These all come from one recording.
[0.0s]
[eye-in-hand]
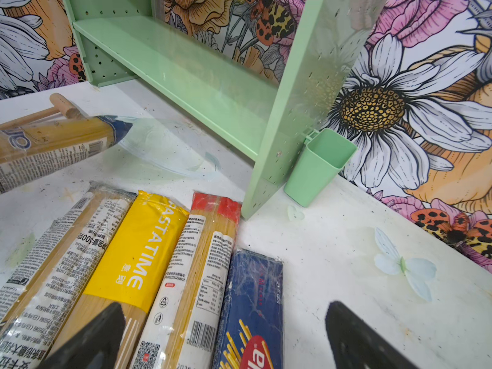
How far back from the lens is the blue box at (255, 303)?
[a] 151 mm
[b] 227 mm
[b]

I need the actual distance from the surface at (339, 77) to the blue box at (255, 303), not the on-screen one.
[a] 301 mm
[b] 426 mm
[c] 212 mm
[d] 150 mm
[a]

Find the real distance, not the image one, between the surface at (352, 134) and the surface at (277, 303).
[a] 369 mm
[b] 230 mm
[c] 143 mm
[a]

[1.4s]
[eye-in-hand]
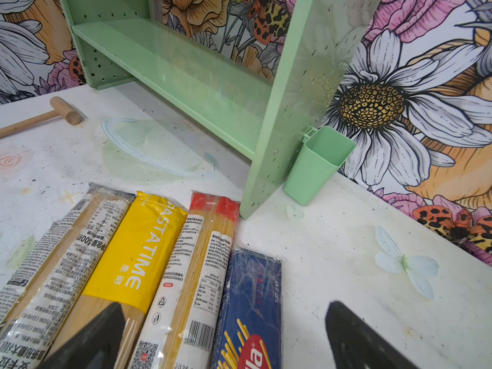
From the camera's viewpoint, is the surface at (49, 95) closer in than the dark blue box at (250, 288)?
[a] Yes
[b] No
[b]

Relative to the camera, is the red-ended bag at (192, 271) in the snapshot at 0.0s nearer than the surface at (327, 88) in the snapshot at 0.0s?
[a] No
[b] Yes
[b]

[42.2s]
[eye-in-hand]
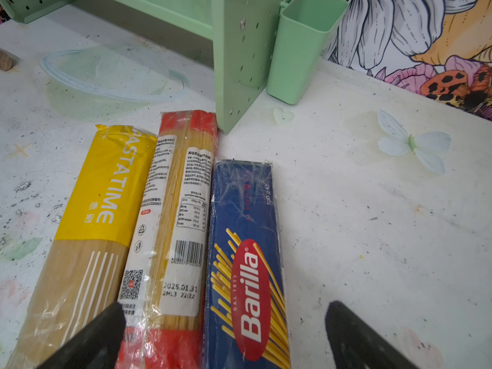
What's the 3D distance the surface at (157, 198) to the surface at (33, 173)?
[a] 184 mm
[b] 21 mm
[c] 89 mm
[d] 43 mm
[a]

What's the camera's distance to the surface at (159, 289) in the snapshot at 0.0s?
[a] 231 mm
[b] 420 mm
[a]

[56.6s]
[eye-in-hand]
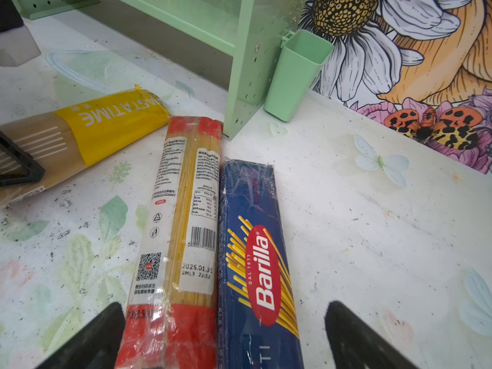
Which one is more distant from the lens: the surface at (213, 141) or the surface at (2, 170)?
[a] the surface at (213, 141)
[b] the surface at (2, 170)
[a]

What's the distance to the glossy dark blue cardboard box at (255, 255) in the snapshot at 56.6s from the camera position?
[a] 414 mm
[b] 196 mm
[b]

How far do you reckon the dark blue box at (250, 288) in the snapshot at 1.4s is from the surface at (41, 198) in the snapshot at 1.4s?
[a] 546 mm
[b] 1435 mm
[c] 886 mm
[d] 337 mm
[d]

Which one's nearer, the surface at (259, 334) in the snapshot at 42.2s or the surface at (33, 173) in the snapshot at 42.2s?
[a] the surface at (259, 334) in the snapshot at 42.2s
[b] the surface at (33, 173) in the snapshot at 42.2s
[a]

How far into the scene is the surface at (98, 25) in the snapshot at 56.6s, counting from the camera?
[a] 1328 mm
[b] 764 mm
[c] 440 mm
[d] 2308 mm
[c]

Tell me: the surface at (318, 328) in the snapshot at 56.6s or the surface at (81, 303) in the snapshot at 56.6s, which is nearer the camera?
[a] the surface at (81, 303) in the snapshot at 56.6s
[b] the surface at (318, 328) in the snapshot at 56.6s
[a]

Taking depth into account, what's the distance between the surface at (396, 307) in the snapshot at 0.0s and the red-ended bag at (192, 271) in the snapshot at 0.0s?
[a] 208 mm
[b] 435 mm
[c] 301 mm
[c]

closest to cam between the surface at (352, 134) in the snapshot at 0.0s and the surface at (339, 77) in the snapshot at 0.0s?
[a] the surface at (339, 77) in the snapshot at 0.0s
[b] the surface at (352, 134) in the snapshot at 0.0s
[a]

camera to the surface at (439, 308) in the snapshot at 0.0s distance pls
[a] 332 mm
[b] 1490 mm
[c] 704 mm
[a]

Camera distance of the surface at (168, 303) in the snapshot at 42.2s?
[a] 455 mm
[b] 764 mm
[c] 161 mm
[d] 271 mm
[c]

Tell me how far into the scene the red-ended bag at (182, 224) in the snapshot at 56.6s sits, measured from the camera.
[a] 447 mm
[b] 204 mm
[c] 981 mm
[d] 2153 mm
[b]

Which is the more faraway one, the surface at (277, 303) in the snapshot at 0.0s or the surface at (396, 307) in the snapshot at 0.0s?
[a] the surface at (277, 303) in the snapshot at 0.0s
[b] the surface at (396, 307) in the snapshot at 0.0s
[b]

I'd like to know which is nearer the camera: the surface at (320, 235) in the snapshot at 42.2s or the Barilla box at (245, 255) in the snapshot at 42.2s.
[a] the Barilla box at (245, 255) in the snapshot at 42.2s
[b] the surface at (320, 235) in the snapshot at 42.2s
[a]

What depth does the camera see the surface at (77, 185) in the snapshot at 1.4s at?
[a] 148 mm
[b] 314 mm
[b]

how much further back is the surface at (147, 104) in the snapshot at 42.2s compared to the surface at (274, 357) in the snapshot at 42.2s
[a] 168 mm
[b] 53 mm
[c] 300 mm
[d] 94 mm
[a]

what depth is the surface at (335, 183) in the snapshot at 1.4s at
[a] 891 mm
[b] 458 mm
[b]

